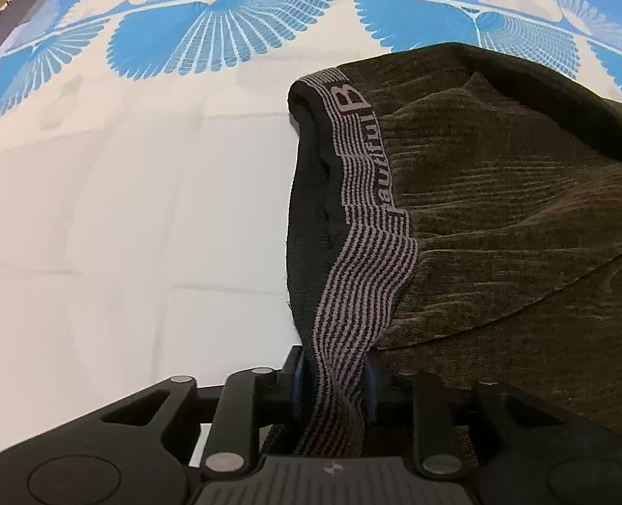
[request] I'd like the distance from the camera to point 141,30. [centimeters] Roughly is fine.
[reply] Along the camera's viewing axis, point 141,30 is 36 cm out.
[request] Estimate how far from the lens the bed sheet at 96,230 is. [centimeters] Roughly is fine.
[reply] The range from the camera to the bed sheet at 96,230 is 27 cm.
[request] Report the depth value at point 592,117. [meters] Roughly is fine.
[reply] In camera coordinates, point 592,117 has a depth of 0.22 m.
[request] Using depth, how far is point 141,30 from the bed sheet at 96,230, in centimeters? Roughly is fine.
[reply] Between point 141,30 and the bed sheet at 96,230, the distance is 27 cm.
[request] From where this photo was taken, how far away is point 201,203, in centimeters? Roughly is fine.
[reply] From the viewpoint of this photo, point 201,203 is 27 cm away.
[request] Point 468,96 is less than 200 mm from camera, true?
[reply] no
